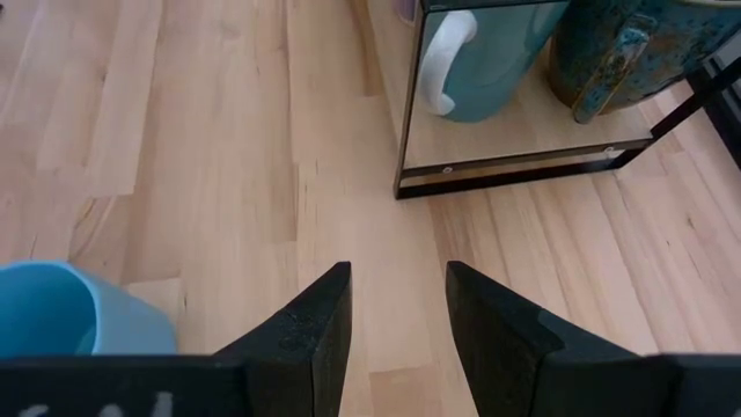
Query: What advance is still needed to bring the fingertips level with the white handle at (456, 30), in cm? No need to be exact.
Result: Roughly 12 cm
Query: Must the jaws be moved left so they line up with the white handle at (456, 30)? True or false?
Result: False
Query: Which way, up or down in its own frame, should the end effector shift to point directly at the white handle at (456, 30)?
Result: Up
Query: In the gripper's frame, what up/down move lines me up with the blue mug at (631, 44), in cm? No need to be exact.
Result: Up 7 cm
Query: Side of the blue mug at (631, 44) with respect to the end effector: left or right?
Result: Right
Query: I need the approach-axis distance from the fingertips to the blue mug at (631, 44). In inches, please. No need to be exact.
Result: Roughly 4 in
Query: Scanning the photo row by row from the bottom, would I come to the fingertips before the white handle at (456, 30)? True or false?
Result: True
